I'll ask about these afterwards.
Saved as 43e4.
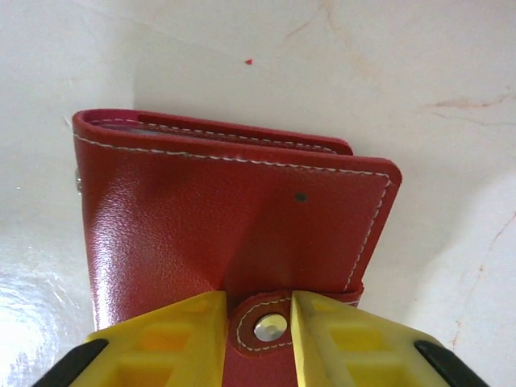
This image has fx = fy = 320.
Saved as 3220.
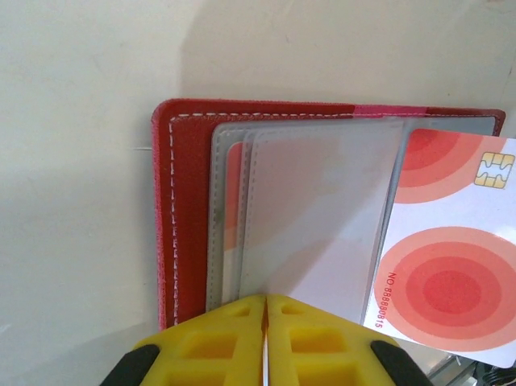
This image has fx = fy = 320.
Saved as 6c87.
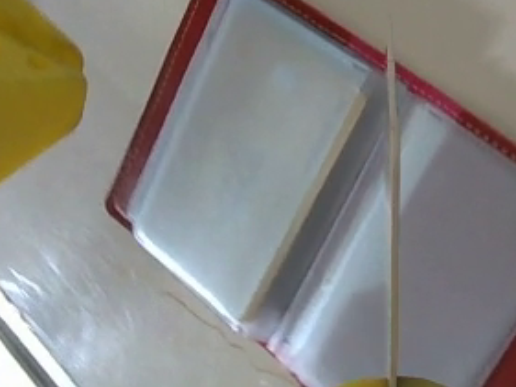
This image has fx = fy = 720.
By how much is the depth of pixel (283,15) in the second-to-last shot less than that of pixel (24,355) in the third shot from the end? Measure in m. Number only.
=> 0.050
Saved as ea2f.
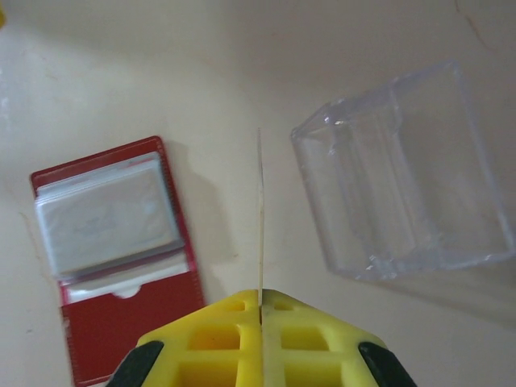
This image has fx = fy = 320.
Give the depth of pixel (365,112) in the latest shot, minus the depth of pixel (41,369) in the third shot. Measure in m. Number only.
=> -0.098
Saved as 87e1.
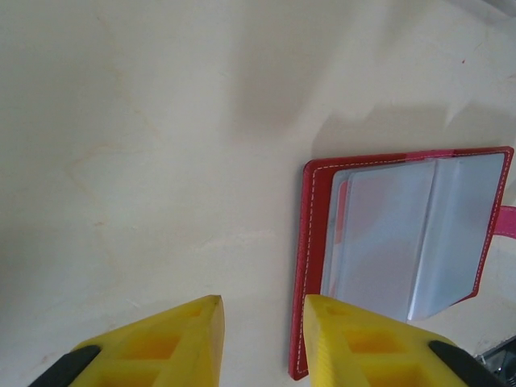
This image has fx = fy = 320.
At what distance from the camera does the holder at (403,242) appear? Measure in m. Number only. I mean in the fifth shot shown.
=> 0.155
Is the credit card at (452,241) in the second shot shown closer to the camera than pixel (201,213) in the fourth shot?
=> yes
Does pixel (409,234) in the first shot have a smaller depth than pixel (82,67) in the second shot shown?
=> no
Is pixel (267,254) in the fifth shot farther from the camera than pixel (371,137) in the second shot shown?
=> yes
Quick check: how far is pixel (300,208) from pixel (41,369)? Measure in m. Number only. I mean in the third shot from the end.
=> 0.161
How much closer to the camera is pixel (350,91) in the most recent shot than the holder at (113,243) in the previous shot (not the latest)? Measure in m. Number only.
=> 0.094
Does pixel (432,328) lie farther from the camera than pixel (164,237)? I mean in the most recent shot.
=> yes
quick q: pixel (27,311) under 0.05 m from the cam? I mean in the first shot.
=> no
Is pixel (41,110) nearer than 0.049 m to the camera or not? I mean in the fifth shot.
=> no
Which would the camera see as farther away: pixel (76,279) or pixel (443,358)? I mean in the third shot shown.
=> pixel (76,279)
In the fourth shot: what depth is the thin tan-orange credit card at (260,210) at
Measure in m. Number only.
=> 0.224
